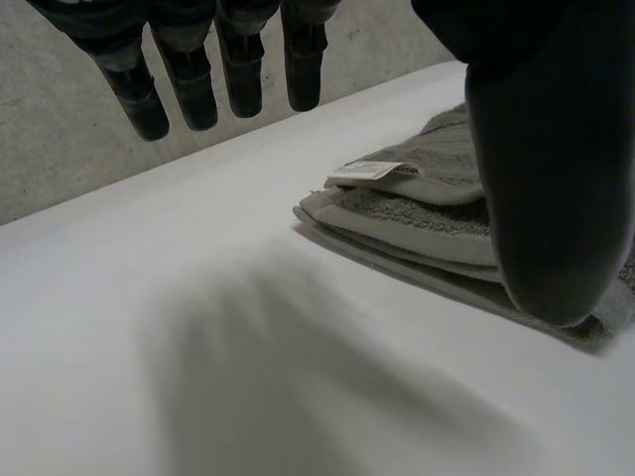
Let me know the depth of the spot at pixel <328, 71>. Reply in plain English.
Answer: It's about 75.3 cm away.
what is distance of the spot at pixel <57, 177> to the camera
Reply in plain English.
Answer: Maybe 56.0 cm.
How far away from the viewer does the spot at pixel <38, 123> sit? Reply in plain English.
Answer: Approximately 53.2 cm.
Tell me how far into the scene the spot at pixel <55, 185> sits, measured from the camera. Reply in plain English.
Answer: Approximately 56.2 cm.
What's the camera depth reading for the spot at pixel <180, 159>? Reply in plain English.
Answer: 63.7 cm, roughly.
Roughly how far is the spot at pixel <328, 71> from the spot at pixel <33, 29> in the actual scene? Reply in plain English.
Answer: Around 46.7 cm.
distance camera the spot at pixel <423, 47>
Reply in plain English.
Answer: Approximately 86.1 cm.
